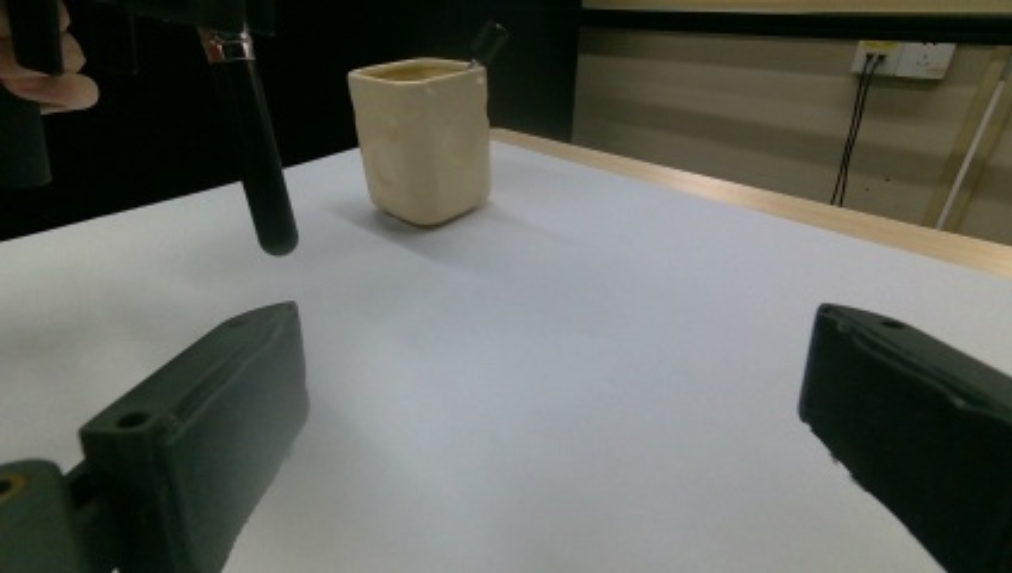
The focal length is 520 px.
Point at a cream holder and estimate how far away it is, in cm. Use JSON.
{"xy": [423, 142], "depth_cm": 35.9}
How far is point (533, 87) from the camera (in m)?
1.22
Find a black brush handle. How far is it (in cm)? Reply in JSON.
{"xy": [256, 156], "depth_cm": 20.5}
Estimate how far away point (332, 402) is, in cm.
24.3
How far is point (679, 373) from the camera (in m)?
0.25
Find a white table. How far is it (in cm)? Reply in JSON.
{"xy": [574, 313], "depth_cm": 29.5}
